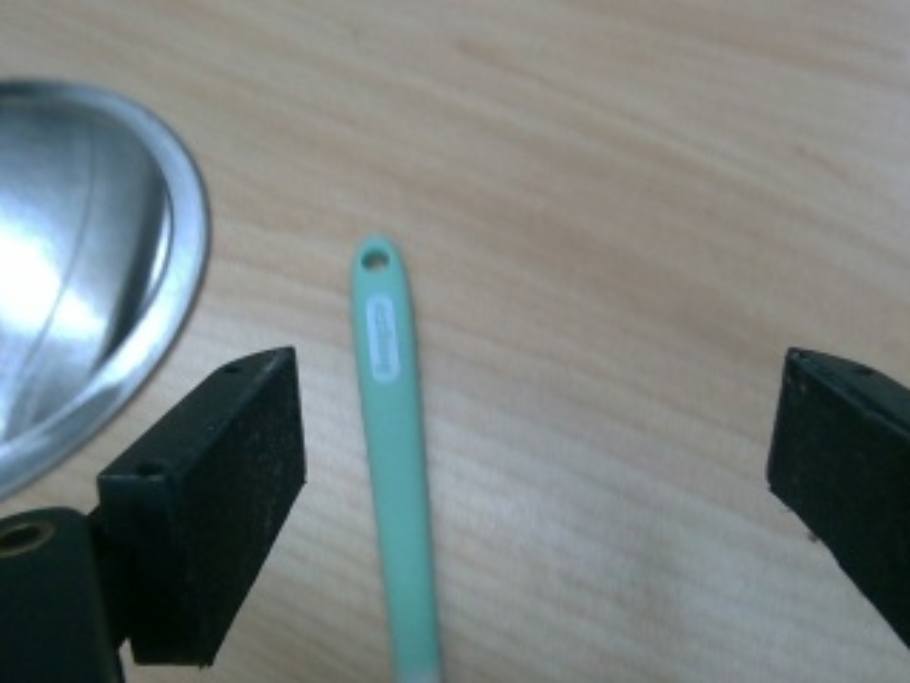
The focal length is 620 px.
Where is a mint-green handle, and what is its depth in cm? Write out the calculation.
Pixel: (382, 323)
Endpoints: (370, 462), (424, 457)
Apparent size = sqrt((424 - 370)^2 + (462 - 457)^2) = 54 px
Real size: about 1.3 cm
Distance = focal length * real size / apparent size = 620 * 1.3 / 54 = 14.9 cm
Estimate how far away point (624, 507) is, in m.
0.145
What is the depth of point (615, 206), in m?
0.183
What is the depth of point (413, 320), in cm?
16.7
